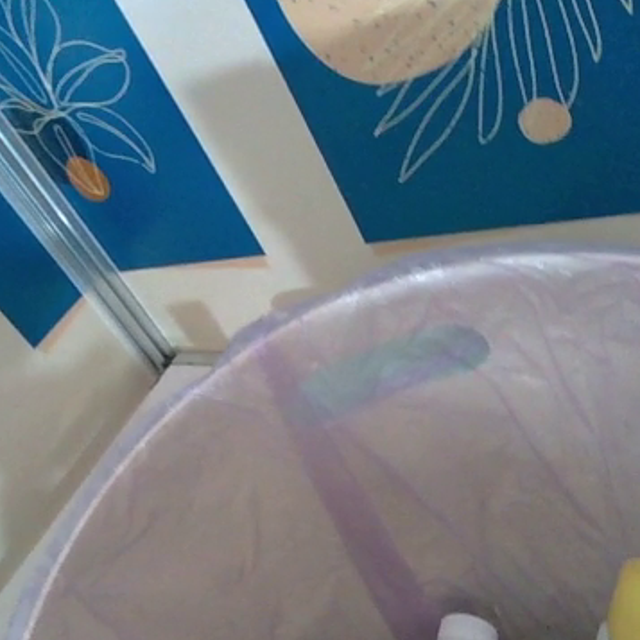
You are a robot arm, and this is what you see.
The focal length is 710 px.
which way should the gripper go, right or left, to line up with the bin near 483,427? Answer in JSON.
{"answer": "right"}
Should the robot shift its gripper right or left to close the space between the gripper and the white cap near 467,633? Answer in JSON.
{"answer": "right"}
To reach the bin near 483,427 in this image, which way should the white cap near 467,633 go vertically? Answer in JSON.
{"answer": "up"}
